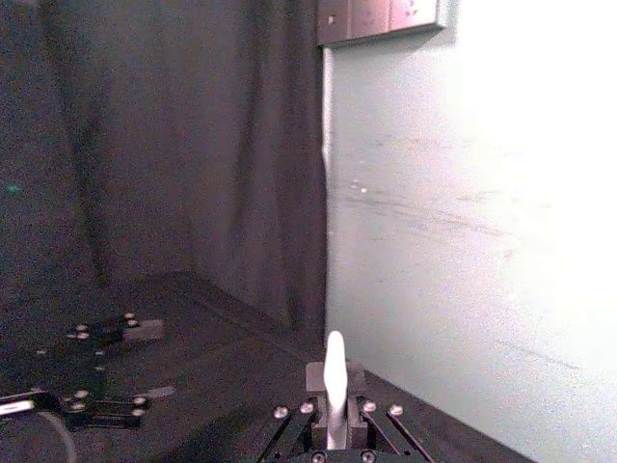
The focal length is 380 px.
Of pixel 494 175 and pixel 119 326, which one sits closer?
pixel 119 326

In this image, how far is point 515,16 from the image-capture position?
0.563 m

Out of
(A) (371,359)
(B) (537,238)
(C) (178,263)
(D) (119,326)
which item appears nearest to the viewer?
(D) (119,326)

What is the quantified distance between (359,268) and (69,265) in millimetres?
585

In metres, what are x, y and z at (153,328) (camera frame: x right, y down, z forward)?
(-0.150, 0.094, 0.369)

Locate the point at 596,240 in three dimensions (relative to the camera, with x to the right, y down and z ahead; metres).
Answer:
(0.420, 0.012, 0.547)

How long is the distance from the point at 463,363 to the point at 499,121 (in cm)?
44.9

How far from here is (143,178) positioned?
0.740 meters

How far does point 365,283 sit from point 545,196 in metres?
0.403

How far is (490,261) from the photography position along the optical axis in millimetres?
659

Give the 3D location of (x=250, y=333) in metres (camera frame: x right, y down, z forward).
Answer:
(-0.089, 0.156, 0.587)

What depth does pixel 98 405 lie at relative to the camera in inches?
11.32

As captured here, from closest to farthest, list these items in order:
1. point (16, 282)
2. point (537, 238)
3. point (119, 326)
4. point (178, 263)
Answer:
point (119, 326) < point (537, 238) < point (16, 282) < point (178, 263)

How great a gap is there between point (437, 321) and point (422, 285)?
0.075m

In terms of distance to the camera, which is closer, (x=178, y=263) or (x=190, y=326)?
(x=190, y=326)

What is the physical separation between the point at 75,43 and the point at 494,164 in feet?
2.345

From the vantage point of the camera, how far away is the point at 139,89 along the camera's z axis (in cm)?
69.0

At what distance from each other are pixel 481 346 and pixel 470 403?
0.126 m

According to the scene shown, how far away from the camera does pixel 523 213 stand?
0.607m

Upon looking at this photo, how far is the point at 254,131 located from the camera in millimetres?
806

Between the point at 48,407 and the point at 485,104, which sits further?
the point at 485,104

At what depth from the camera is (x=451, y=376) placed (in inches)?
29.56

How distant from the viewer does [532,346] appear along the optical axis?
63.5 centimetres
